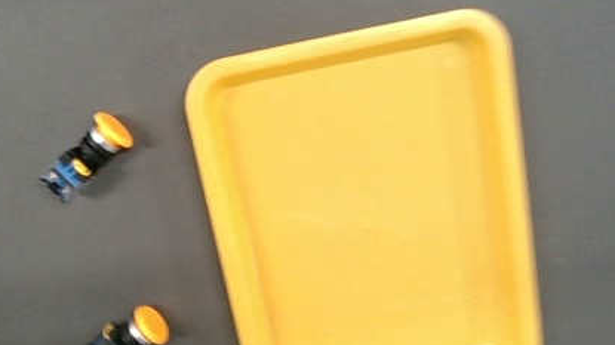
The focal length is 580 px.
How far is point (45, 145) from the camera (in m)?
0.512
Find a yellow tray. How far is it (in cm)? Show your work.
Position in the image: (359, 154)
Edges: (218, 249), (525, 187)
Size in the image = sqrt((525 - 218)**2 + (249 - 187)**2) = 313 px
Physical size ~ 27.2 cm
Distance from the camera = focal length * physical size / size in the image = 580 * 27.2 / 313 = 50.4 cm
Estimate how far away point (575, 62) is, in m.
0.489
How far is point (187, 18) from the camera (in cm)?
48.5
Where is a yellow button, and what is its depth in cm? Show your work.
Position in the image: (108, 125)
Edges: (96, 114), (129, 147)
Size in the image = sqrt((129 - 96)**2 + (147 - 114)**2) = 47 px
Physical size ~ 3.9 cm
Distance from the camera = focal length * physical size / size in the image = 580 * 3.9 / 47 = 48.1 cm
